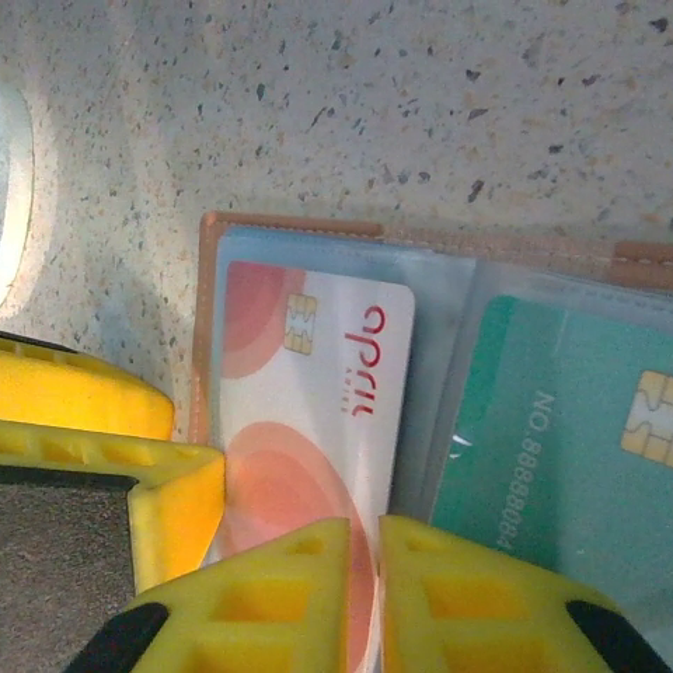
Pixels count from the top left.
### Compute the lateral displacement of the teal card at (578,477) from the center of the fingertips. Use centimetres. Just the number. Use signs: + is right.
2.9

